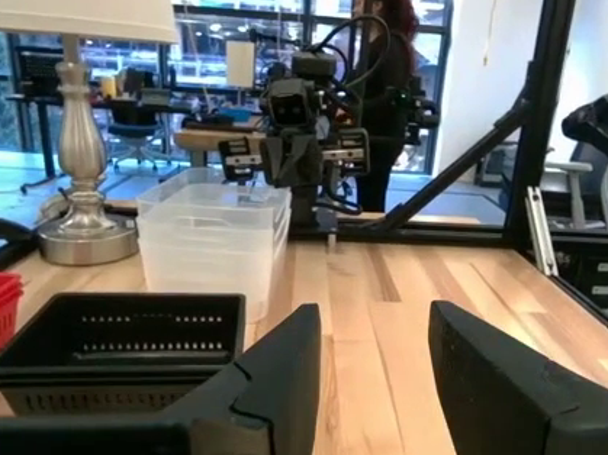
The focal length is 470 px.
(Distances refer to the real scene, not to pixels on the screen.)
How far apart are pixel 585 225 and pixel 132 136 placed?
3830 millimetres

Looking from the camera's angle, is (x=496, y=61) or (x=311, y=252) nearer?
(x=311, y=252)

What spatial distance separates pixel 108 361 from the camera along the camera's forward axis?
0.40 meters

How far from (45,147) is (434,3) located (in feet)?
13.24

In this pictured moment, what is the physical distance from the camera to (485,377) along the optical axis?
73mm

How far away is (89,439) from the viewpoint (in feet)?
0.12

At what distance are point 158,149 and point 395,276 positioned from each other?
4.44m

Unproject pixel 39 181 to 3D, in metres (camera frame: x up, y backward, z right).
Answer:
(0.418, -4.474, -2.430)

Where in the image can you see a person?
[385,49]

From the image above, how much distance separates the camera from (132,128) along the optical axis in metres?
4.46

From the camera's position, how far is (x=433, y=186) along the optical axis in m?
0.75

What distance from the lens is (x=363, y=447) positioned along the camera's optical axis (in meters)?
0.33

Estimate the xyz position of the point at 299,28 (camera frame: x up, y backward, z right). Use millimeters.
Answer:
(1728, -4133, -32)

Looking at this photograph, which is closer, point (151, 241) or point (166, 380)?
point (166, 380)

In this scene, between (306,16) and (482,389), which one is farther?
(306,16)

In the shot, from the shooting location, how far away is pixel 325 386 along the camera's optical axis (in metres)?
0.40

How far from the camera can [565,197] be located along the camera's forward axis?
245.6 centimetres

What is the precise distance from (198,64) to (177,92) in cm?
31.2
